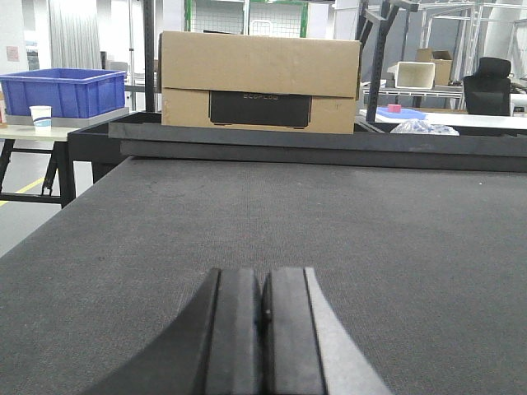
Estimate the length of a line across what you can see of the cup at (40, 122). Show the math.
Physical size: about 9.4 cm
Edges: (40, 105), (40, 133)
Size in the image = 133 - 105 = 28 px
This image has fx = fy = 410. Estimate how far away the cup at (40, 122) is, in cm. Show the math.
Depth = focal length * physical size / size in the image = 410 * 9.4 / 28 = 137.6 cm
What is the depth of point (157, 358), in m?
0.077
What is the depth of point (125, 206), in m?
0.647
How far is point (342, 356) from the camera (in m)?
0.080
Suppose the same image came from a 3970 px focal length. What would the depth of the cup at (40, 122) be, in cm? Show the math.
Depth = focal length * physical size / size in the image = 3970 * 9.4 / 28 = 1332.8 cm
